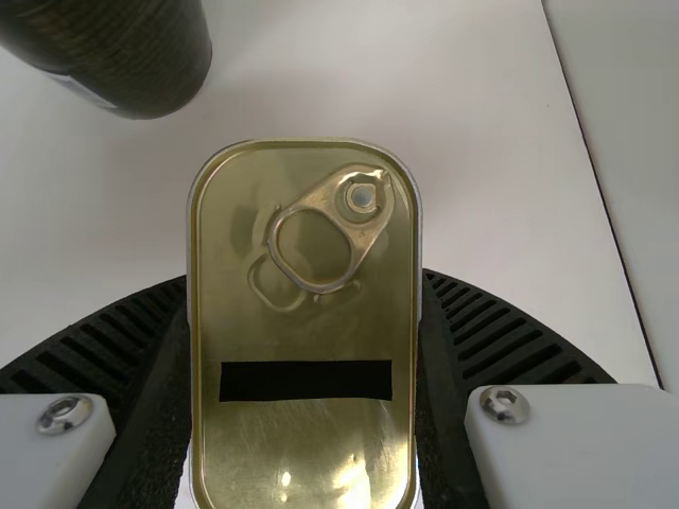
Of the tin at column 309, row 330 and the spot at column 541, row 230, the one with the larger depth is the spot at column 541, row 230.
The distance from the camera to the spot at column 647, row 81 is 153 millimeters.
The spot at column 285, row 48 is at a depth of 184 millimeters.
A string stretched from the tin at column 309, row 330 to the spot at column 421, row 125 would measure 124 millimeters.
Weighing the spot at column 549, row 112 against the spot at column 233, row 404 for camera distance, the nearer is the spot at column 233, row 404.
Measured from the camera, the spot at column 603, row 101 is 174 millimeters away.
